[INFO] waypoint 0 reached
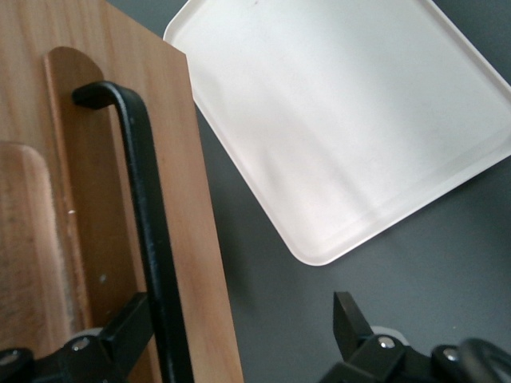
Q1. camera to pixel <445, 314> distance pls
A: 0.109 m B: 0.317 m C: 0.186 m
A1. B

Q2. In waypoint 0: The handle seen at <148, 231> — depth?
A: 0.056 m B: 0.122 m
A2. B

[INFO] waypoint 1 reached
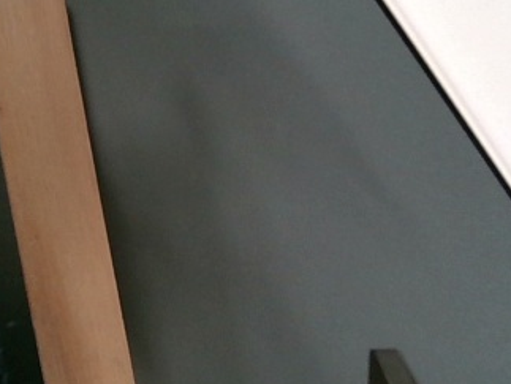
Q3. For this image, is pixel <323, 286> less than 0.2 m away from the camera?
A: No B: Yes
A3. A

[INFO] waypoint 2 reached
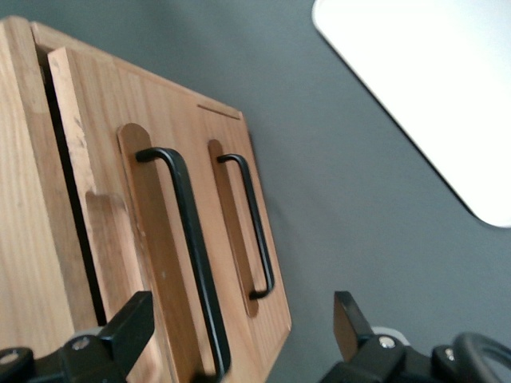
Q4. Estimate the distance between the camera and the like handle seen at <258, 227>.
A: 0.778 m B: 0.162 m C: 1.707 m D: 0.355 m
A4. D

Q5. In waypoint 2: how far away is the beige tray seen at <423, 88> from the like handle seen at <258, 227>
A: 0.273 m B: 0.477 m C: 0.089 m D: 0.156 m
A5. A

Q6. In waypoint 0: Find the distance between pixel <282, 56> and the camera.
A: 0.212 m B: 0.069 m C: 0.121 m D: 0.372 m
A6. D

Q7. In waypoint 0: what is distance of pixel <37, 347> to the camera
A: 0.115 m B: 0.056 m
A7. A

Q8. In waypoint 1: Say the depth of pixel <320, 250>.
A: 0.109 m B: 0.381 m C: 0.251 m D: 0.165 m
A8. B

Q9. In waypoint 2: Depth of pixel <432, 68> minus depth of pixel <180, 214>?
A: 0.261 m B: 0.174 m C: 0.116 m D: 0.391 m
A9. B

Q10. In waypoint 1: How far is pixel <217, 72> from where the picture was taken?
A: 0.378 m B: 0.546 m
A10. A

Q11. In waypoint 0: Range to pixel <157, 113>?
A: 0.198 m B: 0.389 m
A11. A

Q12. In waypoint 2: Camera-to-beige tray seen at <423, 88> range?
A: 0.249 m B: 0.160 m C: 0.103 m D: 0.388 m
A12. D

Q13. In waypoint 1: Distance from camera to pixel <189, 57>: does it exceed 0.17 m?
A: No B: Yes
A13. B

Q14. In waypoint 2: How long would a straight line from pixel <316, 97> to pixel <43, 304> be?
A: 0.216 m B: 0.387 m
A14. B

